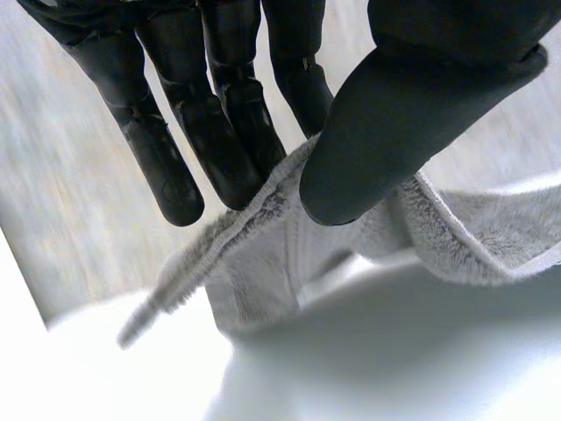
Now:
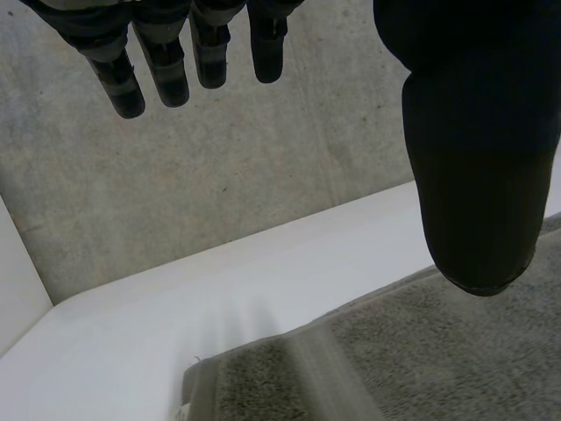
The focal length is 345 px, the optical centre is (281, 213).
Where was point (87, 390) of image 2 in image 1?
out of view
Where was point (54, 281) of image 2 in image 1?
[48, 299]
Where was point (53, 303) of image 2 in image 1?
[46, 321]
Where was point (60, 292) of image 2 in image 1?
[52, 308]
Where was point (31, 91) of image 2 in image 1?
[33, 114]
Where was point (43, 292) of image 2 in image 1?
[36, 312]
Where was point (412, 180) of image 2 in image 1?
hidden
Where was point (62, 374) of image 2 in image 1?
out of view
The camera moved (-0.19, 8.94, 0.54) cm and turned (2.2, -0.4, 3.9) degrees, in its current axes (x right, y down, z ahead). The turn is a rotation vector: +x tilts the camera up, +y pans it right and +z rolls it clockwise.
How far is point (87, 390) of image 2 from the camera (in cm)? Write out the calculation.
Match in image 1: out of view, so can't triangulate
Estimated depth ≈ 30.8 cm
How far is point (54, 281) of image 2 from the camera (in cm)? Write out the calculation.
Match in image 1: (48, 299)
Lens distortion: small
Without the rotation = (48, 299) rotated by (-2.2, 0.4, -3.9) degrees = (56, 329)
Shift in y = 329 − 281 = 48 px
Pixels from centre = 329 − 213 = 116 px
Depth = (focal length × move down − pixels from centre × move ahead) ÷ shift = (345 × 8.94 − 116 × 0.54) ÷ 48 = (3084.3 − 62.64) ÷ 48 = 3021.66 ÷ 48 = 63.0 cm
